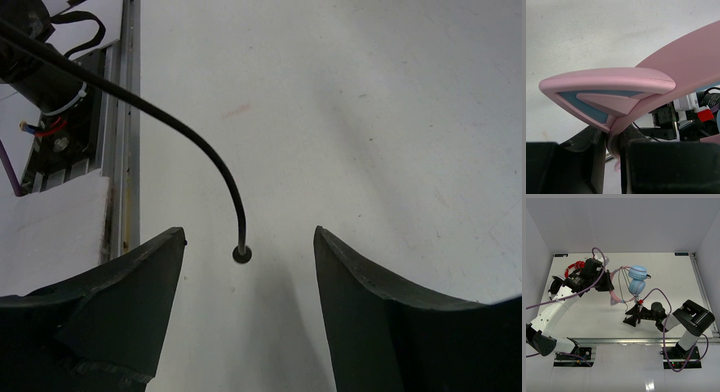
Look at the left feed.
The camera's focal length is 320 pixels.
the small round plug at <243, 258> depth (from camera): 21.6 cm
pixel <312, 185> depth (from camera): 22.6 cm
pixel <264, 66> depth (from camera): 31.0 cm
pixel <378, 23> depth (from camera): 28.8 cm
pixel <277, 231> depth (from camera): 21.8 cm
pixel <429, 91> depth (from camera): 23.3 cm
